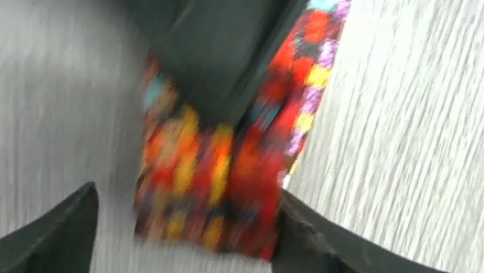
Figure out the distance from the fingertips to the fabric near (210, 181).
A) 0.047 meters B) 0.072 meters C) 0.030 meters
C)

